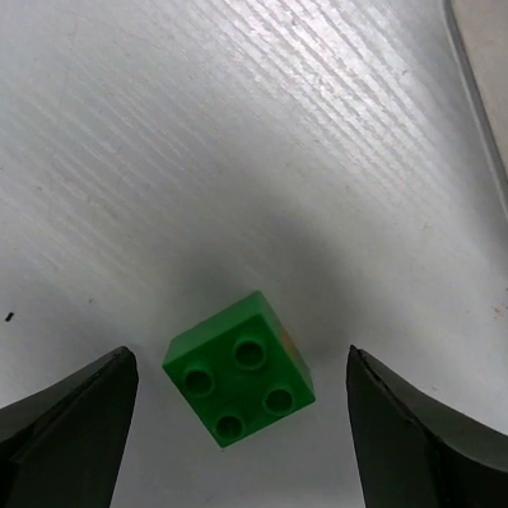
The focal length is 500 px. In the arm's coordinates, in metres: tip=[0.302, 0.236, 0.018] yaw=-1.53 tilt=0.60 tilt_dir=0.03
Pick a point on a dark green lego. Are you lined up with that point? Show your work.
Dark green lego: pixel (237, 367)
Going straight down, the gripper lands at: (240, 360)
Error right in the image: about -0.001 m
Error up in the image: about 0.004 m
Image right, in the arm's axes = (cos(yaw), sin(yaw)) = (cos(-1.53), sin(-1.53)) = (0.041, -0.999)
Image up, in the arm's axes = (-sin(yaw), cos(yaw)) = (0.999, 0.041)
Move = error right * image right + error up * image up = -0.001 * (0.041, -0.999) + 0.004 * (0.999, 0.041) = (0.004, 0.001) m
New position = tip + move = (0.302, 0.236) + (0.004, 0.001) = (0.306, 0.237) m
Distance to move = sqrt(0.004^2 + 0.001^2) = 0.004 m
Lined up (within 0.02 m)? 0.004 < 0.02, so yes
